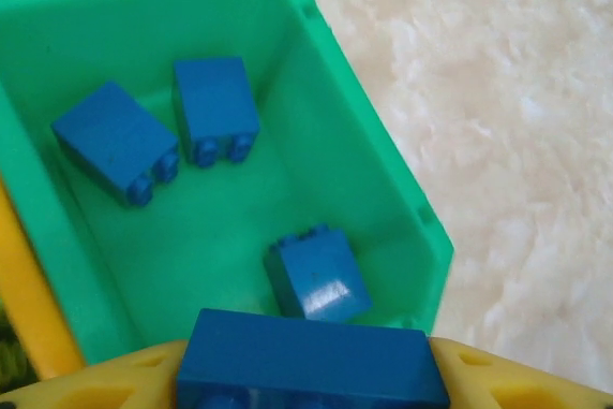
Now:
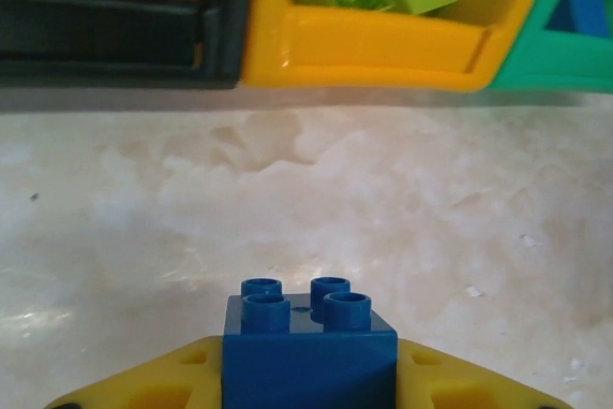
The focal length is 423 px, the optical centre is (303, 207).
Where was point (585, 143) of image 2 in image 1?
hidden
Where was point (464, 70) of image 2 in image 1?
out of view
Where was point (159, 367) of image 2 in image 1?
on the gripper
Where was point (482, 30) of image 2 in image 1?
out of view
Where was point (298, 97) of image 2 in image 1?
out of view
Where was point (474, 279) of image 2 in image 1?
out of view
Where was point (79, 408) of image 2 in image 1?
on the gripper
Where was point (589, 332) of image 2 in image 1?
out of view
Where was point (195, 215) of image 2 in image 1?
out of view
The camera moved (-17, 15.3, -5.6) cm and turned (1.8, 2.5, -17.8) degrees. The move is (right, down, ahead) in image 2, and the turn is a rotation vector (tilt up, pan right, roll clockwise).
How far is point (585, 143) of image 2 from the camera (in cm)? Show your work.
In image 1: hidden, so can't triangulate
Depth: about 27.2 cm
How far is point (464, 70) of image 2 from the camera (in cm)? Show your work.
In image 1: out of view, so can't triangulate
Depth: about 18.7 cm
